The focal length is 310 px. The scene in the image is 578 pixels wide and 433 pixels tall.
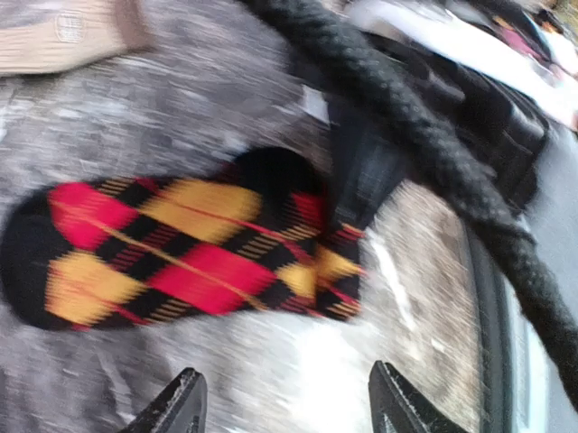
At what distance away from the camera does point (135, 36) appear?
173mm

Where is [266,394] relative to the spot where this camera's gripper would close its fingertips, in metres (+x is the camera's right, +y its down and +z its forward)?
(-0.010, 0.037, 0.050)

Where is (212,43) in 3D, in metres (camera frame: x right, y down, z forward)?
(-0.050, -0.127, 0.198)

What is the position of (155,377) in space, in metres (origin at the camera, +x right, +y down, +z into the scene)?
(-0.061, 0.078, 0.129)

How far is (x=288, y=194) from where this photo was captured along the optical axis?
6.44 inches

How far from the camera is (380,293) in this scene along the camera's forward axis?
0.590ft

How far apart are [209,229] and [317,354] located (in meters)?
0.088

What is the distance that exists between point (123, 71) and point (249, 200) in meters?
0.124

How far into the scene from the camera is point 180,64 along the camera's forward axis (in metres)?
0.184

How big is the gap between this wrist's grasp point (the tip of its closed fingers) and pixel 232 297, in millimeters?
63

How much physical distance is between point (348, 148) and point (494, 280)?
0.192 meters

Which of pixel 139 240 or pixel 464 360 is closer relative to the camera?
pixel 139 240

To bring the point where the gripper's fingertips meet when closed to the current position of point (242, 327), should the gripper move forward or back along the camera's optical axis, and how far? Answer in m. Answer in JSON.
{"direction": "forward", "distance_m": 0.058}

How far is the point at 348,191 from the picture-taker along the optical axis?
0.141m

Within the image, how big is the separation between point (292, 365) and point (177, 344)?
60mm

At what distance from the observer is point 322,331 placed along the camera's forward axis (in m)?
0.162

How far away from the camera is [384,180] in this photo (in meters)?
0.136

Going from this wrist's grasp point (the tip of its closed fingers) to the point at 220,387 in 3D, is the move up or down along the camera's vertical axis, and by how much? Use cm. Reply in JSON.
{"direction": "down", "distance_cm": 3.1}

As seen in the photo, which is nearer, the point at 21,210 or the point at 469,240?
the point at 21,210

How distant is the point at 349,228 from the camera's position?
0.155m

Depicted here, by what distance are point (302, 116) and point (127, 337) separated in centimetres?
16.9

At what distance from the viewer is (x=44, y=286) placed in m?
0.120

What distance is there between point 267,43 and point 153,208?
0.511 feet

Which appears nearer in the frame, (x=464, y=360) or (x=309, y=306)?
(x=309, y=306)

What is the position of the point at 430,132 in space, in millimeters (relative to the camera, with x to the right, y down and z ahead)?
(27, -16, 51)
